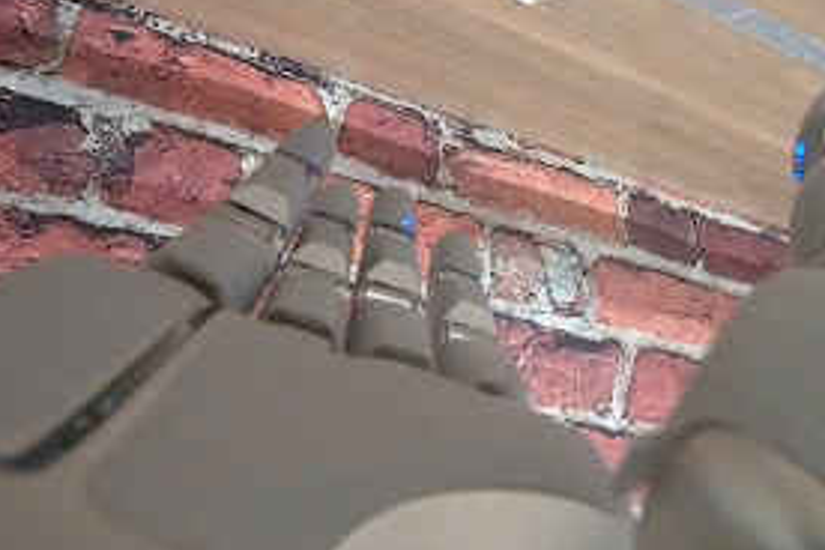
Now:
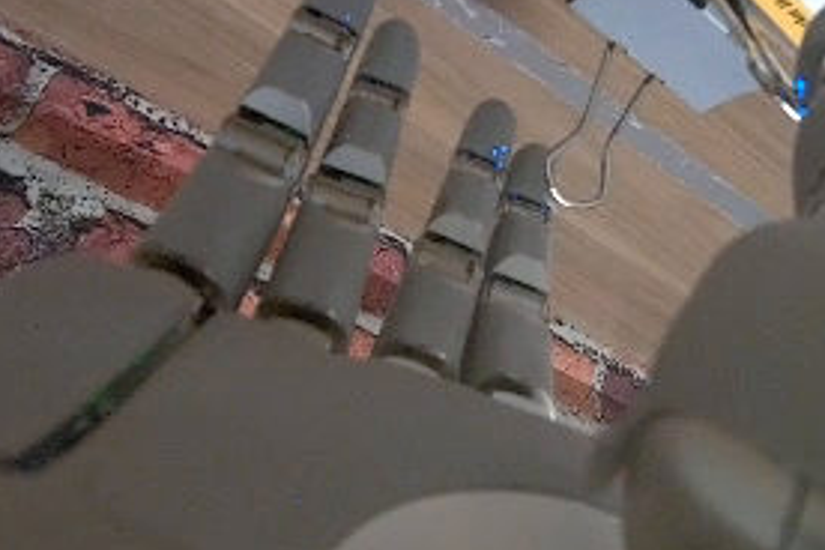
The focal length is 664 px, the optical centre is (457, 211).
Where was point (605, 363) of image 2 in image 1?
[628, 192]
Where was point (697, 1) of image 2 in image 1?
out of view
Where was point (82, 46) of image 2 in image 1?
out of view
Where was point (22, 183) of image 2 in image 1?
[75, 112]
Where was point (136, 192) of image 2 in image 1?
[173, 104]
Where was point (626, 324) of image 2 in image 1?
[644, 150]
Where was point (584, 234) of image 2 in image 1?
[579, 61]
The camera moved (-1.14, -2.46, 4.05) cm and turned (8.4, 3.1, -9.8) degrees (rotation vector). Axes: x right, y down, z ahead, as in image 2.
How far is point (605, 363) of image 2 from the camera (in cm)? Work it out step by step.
Same point in image 1: (628, 192)
Lens distortion: small, but non-square pixels can throw off triangulation
Estimated depth ~ 57.9 cm
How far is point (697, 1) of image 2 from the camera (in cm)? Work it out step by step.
Same point in image 1: out of view, so can't triangulate
Estimated depth ~ 15.6 cm
